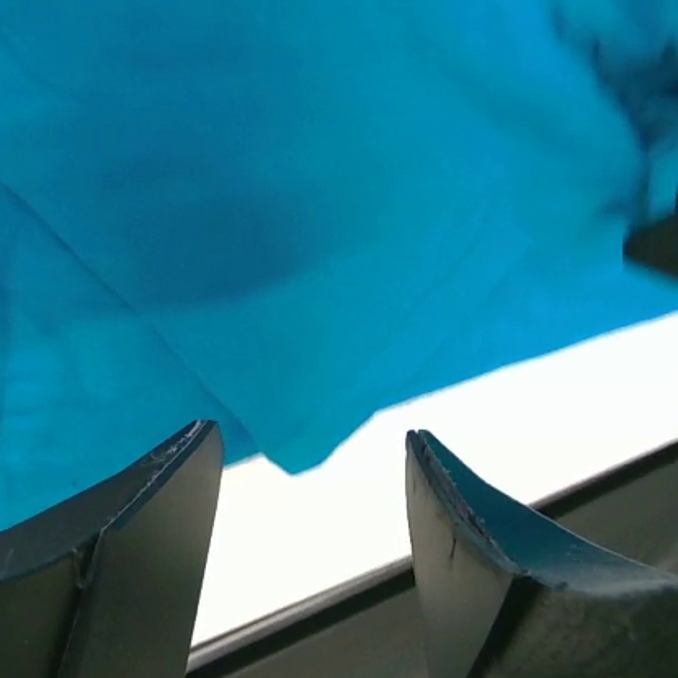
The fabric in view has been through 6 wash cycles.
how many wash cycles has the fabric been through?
The fabric has been through 6 wash cycles.

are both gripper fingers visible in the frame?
Yes, both are.

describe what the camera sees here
Two dark gripper fingers point toward a bright blue cloth lying on a white surface, with a dark grayish area at the lower right.

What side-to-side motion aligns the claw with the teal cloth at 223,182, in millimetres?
29 mm left

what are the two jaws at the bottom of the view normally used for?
Gripping and picking up objects.

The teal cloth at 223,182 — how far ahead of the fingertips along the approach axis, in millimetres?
82 mm

